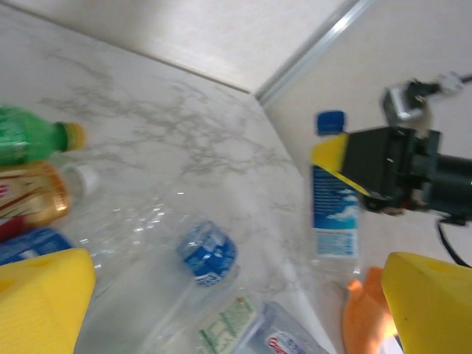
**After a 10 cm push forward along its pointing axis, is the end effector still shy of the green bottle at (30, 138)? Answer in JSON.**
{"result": true}

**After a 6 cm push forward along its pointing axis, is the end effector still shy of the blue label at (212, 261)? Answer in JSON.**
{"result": true}

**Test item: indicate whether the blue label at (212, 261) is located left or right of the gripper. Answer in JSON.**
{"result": "left"}

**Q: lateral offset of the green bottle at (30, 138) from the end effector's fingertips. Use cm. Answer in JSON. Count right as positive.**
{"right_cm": -18.2}

